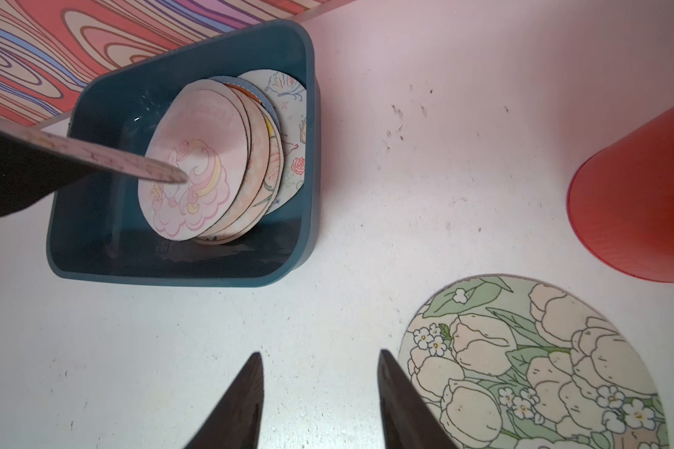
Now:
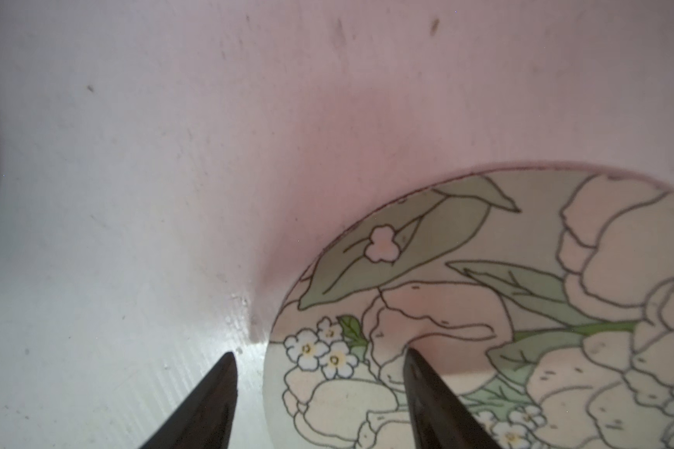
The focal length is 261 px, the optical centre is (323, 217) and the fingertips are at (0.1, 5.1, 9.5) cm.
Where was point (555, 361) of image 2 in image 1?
[538, 363]
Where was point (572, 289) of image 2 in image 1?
[539, 328]
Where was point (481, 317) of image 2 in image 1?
[502, 335]
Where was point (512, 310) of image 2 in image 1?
[515, 334]
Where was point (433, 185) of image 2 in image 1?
[479, 277]
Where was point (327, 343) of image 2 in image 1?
[433, 336]
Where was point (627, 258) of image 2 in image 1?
[558, 318]
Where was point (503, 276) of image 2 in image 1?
[509, 317]
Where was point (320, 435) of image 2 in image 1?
[423, 390]
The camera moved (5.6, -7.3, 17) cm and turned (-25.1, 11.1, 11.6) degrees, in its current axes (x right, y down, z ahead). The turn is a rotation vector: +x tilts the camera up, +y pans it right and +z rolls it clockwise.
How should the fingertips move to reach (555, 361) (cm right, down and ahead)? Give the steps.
Match in image 1: (538, 363)
Lens distortion: small
With the camera's turn undone = (538, 363) rotated by (25.1, -11.1, -11.6) degrees = (458, 197)
Disparity in y = 197 - 361 = -164 px
Pixels from centre = 197 - 217 = -20 px
Depth = (focal length * move down - pixels from centre * move ahead) / disparity = (261 * (-7.3) - (-20) * 17) / (-164) = (-1905.3 - (-340)) / (-164) = -1565.3 / (-164) = 9.5 cm
Right of the camera: about 8.5 cm
Down from the camera: about 5.0 cm
From the fingertips = (right, down, depth) - fingertips = (8.5, 5.0, 9.5) - (0.1, 5.1, 9.5) = (8.4, -0.1, 0.0) cm
Would the fingertips close on that exact spot? no
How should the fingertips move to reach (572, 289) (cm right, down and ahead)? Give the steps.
Match in image 1: (539, 328)
Lens distortion: small, but non-square pixels can throw off triangulation
Estimated depth: about 8.3 cm
Right of the camera = (x - centre x) * depth / focal length = (572 - 323) * 8.3 / 261 = 7.9 cm
Down from the camera = (y - centre y) * depth / focal length = (289 - 217) * 8.3 / 261 = 2.3 cm
From the fingertips = (right, down, depth) - fingertips = (7.9, 2.3, 8.3) - (0.1, 5.1, 9.5) = (7.8, -2.8, -1.2) cm
Would the fingertips close on that exact spot? no
